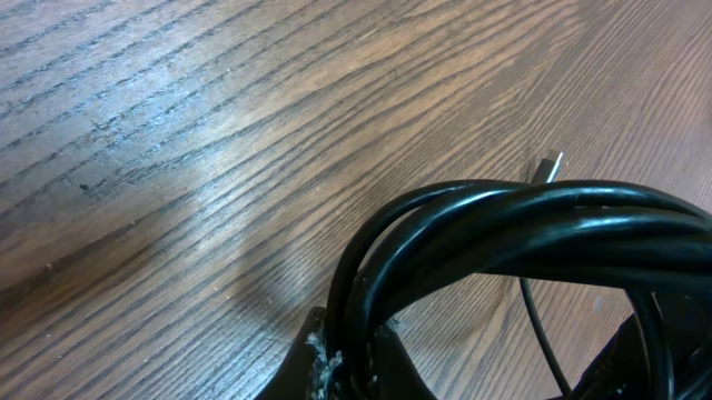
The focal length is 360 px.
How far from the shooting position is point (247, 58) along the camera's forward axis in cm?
13.6

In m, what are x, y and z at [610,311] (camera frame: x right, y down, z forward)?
(0.211, 0.092, 0.298)

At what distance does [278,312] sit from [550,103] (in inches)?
8.78

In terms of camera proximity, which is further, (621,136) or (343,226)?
(621,136)

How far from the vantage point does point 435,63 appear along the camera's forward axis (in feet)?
0.62

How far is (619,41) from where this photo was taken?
0.30 meters

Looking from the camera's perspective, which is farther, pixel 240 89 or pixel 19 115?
pixel 240 89

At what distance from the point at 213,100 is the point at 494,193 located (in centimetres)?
10.3

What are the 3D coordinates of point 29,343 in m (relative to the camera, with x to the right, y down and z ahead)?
(-0.094, 0.041, 0.103)

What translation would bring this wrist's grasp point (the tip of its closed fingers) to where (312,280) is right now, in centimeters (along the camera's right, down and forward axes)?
(-1.8, 0.0, 5.6)

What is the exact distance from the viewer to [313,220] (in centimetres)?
15.1

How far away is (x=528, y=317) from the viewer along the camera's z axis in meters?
0.24

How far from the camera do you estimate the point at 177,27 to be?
0.402 ft

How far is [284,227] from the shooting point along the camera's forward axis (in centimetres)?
14.4

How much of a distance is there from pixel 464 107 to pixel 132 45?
0.16 metres

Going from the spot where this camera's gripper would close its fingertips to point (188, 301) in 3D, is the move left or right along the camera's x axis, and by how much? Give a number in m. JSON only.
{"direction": "left", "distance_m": 0.058}

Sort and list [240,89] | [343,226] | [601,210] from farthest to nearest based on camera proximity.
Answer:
[343,226], [240,89], [601,210]

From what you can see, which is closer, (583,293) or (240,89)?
(240,89)

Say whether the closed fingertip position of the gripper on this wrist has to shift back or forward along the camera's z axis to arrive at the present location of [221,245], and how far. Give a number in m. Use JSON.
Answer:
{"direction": "forward", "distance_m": 0.036}

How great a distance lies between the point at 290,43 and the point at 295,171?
0.169 ft

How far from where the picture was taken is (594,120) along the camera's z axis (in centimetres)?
28.0

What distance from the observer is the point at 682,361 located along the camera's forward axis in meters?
0.10

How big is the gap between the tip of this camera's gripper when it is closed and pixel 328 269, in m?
0.06

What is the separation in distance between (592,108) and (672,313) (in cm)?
23.2

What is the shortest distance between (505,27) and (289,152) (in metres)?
0.17

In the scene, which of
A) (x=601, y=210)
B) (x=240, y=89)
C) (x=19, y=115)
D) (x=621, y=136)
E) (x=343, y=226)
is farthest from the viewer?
(x=621, y=136)

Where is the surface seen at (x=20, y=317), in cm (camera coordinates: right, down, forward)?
(-9.6, 3.3, 10.2)
